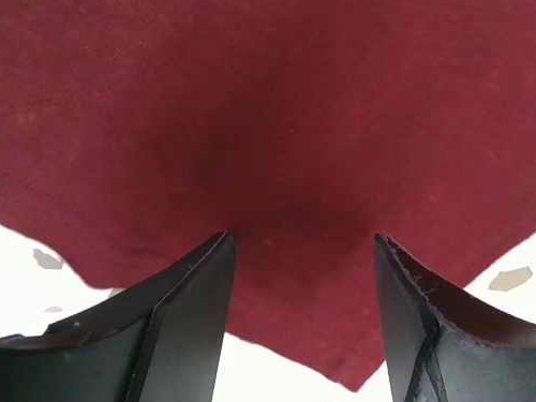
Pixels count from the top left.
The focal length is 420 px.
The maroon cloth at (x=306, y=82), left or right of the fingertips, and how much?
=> Right by 0.2 cm
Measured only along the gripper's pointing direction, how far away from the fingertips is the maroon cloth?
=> 2.8 cm
